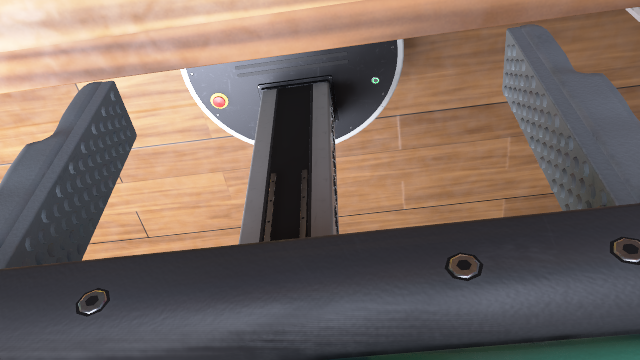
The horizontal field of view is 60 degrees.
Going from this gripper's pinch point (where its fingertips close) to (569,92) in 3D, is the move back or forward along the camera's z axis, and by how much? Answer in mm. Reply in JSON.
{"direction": "back", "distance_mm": 41}

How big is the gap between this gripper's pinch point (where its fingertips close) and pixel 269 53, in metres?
0.58

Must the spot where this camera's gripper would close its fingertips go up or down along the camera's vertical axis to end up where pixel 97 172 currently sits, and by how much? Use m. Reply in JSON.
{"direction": "down", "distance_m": 0.026}

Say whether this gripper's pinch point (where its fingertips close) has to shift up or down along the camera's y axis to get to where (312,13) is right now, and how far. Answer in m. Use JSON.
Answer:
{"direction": "up", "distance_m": 0.177}

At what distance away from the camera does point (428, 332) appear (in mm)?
65

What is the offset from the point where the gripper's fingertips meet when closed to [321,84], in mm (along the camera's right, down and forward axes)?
(7, -217, 1269)

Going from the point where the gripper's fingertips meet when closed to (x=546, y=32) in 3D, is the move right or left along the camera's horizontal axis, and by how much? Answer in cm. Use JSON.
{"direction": "right", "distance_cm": 6.2}

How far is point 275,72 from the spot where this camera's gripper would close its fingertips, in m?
1.30

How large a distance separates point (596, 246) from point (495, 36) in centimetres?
172.4

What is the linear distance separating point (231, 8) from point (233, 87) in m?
0.79

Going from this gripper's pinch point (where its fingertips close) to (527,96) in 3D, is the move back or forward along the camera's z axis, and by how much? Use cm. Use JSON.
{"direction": "back", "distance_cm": 2.6}

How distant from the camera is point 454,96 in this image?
1.80 meters

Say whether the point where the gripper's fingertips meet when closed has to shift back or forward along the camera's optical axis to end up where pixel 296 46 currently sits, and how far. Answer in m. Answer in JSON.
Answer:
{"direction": "forward", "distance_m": 0.553}

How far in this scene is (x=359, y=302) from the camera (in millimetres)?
70

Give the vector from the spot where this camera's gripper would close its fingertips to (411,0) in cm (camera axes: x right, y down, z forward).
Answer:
(11.4, -19.0, 51.5)

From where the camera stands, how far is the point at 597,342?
0.06 metres

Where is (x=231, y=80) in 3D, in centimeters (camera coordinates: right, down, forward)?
(-23.0, -25.9, 145.3)

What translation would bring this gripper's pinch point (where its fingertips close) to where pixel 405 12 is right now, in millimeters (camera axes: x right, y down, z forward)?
(108, -179, 525)

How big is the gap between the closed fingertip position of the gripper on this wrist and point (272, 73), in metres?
1.31

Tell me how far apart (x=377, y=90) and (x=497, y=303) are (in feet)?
4.70
